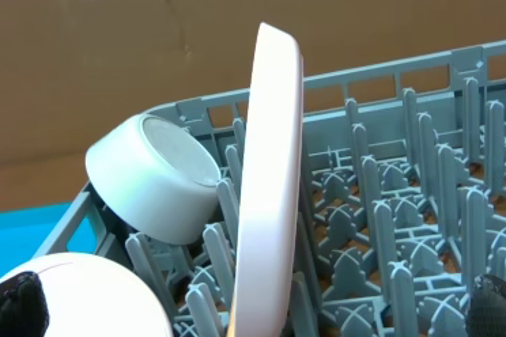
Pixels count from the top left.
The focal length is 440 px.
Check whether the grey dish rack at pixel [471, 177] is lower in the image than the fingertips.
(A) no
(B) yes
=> A
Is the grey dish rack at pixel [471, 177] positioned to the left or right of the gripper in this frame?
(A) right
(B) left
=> A
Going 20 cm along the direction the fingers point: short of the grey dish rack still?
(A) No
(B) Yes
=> B
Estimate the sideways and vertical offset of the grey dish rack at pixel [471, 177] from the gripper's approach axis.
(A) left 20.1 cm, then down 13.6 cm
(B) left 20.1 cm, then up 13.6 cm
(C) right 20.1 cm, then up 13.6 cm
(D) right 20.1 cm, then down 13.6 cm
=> D
